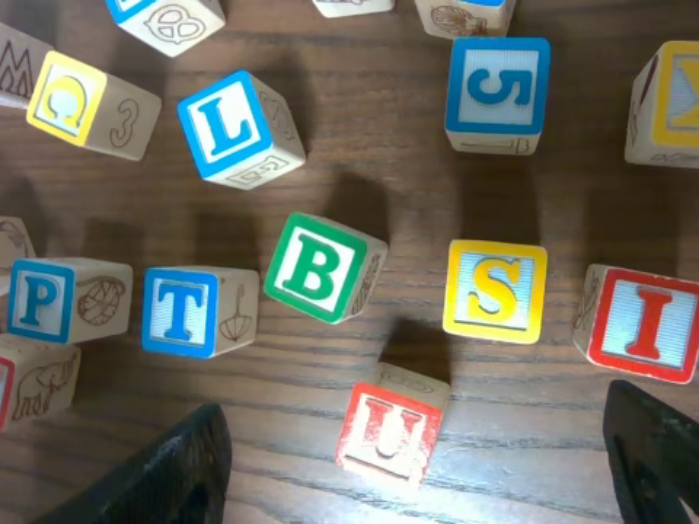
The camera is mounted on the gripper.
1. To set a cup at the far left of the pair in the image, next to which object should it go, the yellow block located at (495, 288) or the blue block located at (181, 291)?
the blue block
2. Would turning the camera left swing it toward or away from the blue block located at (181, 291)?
toward
